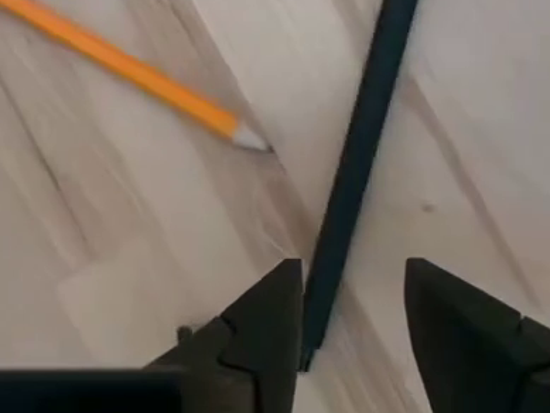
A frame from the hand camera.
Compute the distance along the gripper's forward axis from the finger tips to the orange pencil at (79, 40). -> 6.0 centimeters.
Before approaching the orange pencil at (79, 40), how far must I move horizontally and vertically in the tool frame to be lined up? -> 8.4 centimeters left / 5.2 centimeters up.
